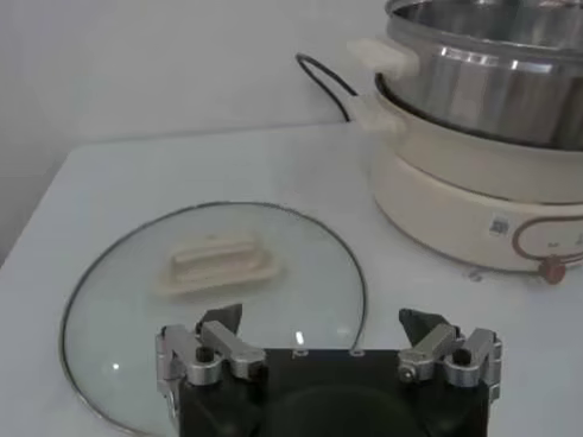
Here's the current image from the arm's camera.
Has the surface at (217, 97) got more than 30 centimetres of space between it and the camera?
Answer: Yep
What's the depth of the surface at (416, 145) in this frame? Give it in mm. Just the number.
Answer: 377
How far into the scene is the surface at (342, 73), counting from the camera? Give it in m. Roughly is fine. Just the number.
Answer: 0.62
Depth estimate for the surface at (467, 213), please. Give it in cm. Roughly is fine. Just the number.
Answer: 37
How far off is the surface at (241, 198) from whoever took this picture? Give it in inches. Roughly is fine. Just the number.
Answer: 20
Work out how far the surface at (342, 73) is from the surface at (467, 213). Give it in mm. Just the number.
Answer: 354
